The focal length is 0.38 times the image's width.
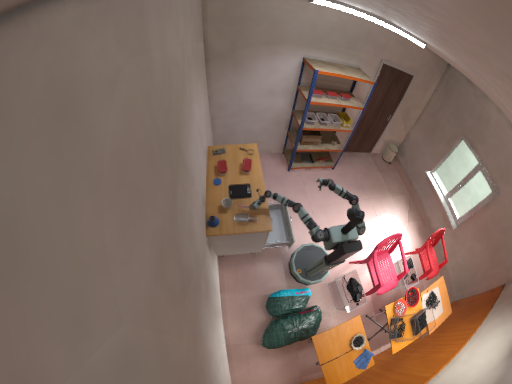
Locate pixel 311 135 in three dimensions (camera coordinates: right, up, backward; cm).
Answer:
(91.8, 93.4, -303.9)

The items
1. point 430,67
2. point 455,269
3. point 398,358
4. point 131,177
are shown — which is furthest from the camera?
point 455,269

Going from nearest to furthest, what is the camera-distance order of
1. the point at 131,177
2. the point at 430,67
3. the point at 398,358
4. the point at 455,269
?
1. the point at 131,177
2. the point at 398,358
3. the point at 430,67
4. the point at 455,269

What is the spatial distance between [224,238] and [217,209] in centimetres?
28.1

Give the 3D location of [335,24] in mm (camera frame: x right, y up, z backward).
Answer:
(962, 2026, -1596)

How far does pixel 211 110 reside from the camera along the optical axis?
256.5 centimetres

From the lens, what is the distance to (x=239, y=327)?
6.318 feet

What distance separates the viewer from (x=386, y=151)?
3535 millimetres

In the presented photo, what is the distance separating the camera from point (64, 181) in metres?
0.198

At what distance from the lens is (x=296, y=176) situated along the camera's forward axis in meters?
3.221

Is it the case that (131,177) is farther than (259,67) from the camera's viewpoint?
No

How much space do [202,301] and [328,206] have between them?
240.7cm

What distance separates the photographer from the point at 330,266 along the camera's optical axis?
164.4 cm

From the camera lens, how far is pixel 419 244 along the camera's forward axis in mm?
2590

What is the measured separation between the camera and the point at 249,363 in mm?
1667

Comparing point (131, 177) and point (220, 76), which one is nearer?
point (131, 177)

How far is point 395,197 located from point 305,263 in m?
2.451

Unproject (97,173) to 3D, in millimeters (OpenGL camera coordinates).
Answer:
(-310, 36, -292)

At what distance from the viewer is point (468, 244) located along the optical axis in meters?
1.830

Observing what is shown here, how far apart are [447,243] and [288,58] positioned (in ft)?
13.804

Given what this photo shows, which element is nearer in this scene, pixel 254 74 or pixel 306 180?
pixel 254 74

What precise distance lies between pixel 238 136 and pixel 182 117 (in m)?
2.096

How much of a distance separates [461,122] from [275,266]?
399.1 cm
